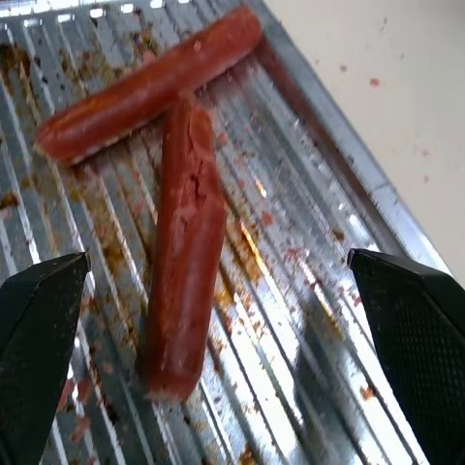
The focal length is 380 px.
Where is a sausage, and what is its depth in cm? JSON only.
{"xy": [103, 118], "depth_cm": 12.8}
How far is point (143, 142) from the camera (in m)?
0.142
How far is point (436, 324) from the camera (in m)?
0.066
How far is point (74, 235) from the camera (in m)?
0.123
